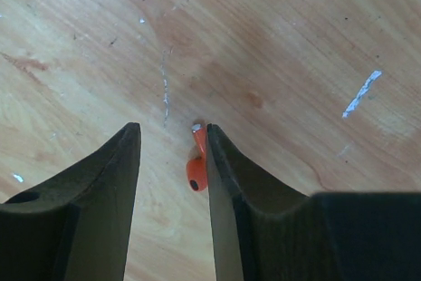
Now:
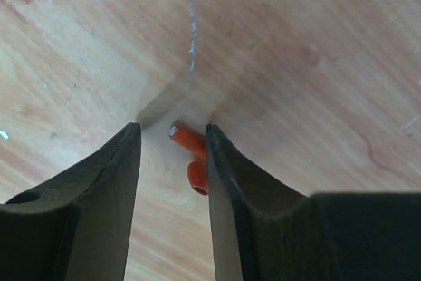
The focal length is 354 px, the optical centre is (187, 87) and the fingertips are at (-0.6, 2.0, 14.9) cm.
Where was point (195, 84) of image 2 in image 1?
[170, 127]
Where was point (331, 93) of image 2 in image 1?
[277, 130]
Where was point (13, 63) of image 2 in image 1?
[29, 117]
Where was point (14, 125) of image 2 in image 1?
[28, 170]
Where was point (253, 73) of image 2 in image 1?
[213, 116]
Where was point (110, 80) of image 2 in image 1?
[105, 127]
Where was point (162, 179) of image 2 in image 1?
[150, 212]
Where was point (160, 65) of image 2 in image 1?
[142, 113]
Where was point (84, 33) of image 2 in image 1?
[84, 91]
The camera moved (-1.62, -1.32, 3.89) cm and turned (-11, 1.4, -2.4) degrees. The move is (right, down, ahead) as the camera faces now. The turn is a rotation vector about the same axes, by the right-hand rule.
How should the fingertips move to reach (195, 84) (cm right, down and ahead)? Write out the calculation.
Same point in image 1: (170, 127)
Lens distortion: small
With the camera's turn undone = (170, 127) rotated by (11, -1.4, 2.4) degrees = (161, 58)
Shift in x = 161 − 195 = -34 px
Pixels from centre = 161 − 187 = -26 px
Depth = (focal length × move right − pixels from centre × move ahead) / shift = (354 × (-1.62) − (-26) × 3.89) / (-34) = (-573.48 − (-101.14)) / (-34) = -472.34 / (-34) = 13.9 cm
Right of the camera = (x − centre x) × depth / focal length = (195 − 187) × 13.9 / 354 = 0.3 cm
Down from the camera = (y − centre y) × depth / focal length = (84 − 87) × 13.9 / 354 = -0.1 cm
Offset = (right, down, depth) − fingertips = (0.3, -0.1, 13.9) − (-0.6, 2.0, 14.9) = (0.9, -2.1, -1.0) cm
Between the fingers? no
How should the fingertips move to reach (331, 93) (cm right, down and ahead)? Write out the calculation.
Same point in image 1: (277, 130)
Lens distortion: small
With the camera's turn undone = (277, 130) rotated by (11, -1.4, 2.4) degrees = (267, 65)
Shift in x = 267 − 331 = -64 px
Pixels from centre = 267 − 187 = 80 px
Depth = (focal length × move right − pixels from centre × move ahead) / shift = (354 × (-1.62) − 80 × 3.89) / (-64) = (-573.48 − 311.2) / (-64) = -884.68 / (-64) = 13.8 cm
Right of the camera = (x − centre x) × depth / focal length = (331 − 187) × 13.8 / 354 = 5.6 cm
Down from the camera = (y − centre y) × depth / focal length = (93 − 87) × 13.8 / 354 = 0.2 cm
Offset = (right, down, depth) − fingertips = (5.6, 0.2, 13.8) − (-0.6, 2.0, 14.9) = (6.2, -1.8, -1.1) cm
Between the fingers? no
